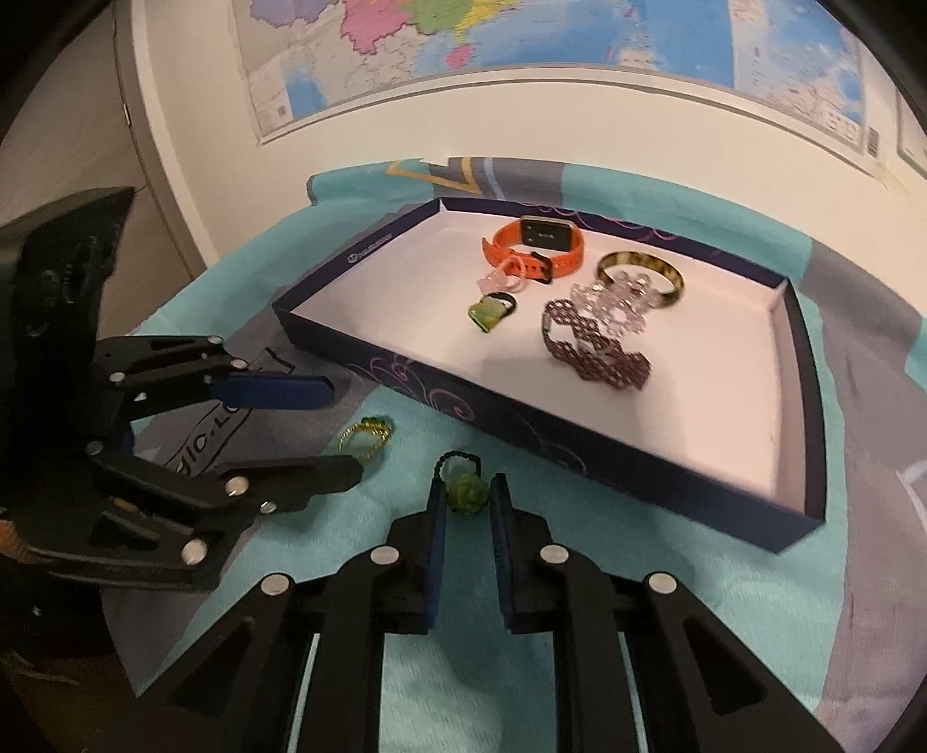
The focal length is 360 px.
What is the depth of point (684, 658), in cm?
4.3
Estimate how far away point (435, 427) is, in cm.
15.9
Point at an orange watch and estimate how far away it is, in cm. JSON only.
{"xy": [548, 233], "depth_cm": 23.8}
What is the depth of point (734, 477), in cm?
11.7
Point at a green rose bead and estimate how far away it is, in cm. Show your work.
Position in the image: (468, 492)
Edge pixels: (453, 481), (481, 509)
Size in pixels = √((481 − 453)² + (509 − 481)²) = 40 px
Actual size ≈ 1.5 cm
Depth = focal length × actual size / size in pixels = 360 × 1.5 / 40 = 13.5 cm
